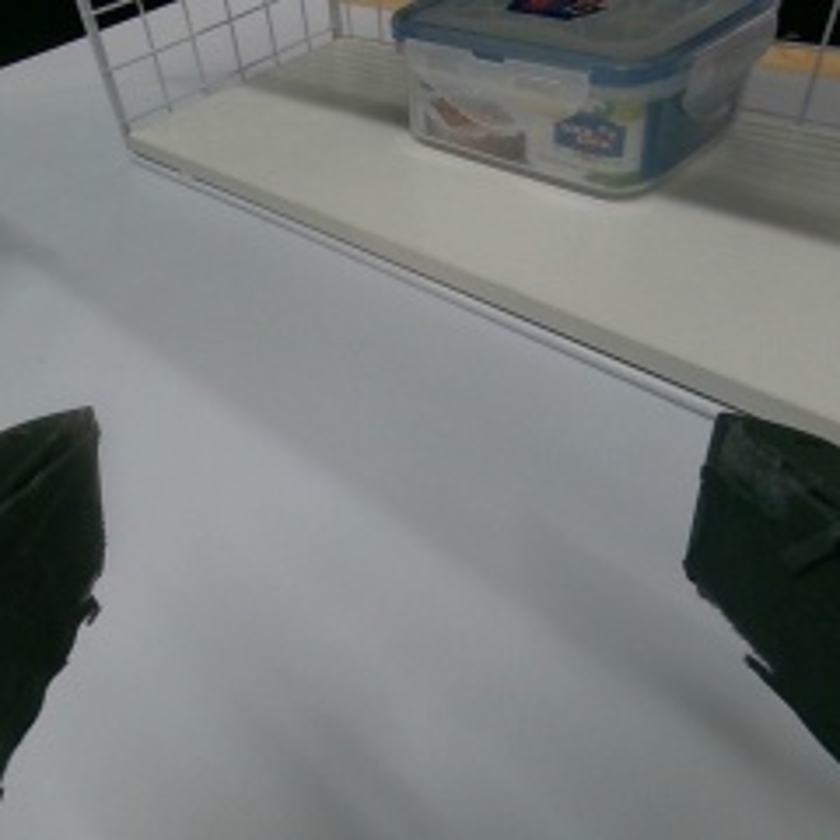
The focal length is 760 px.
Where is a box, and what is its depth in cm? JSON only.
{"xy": [575, 92], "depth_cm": 25.2}
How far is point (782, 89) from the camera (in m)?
0.34
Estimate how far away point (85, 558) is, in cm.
7.8
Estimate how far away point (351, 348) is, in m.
0.26
